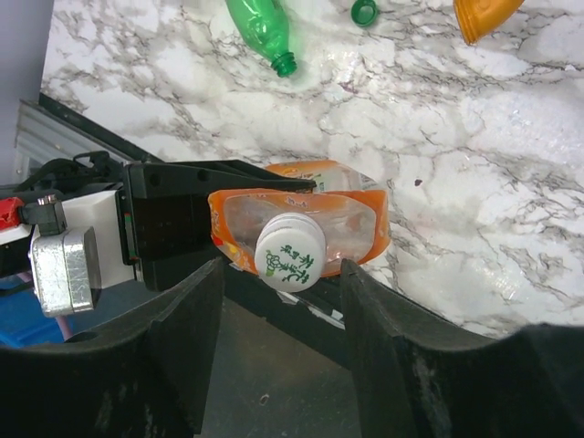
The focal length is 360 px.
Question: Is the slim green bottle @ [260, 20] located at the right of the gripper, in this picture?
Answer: no

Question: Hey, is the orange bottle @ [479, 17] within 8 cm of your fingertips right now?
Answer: no

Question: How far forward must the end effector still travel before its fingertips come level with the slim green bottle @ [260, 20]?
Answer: 14.5 in ahead.

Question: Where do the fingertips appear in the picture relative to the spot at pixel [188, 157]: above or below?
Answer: The fingertips appear below the spot at pixel [188, 157] in the picture.

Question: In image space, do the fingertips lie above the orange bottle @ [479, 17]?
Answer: No.

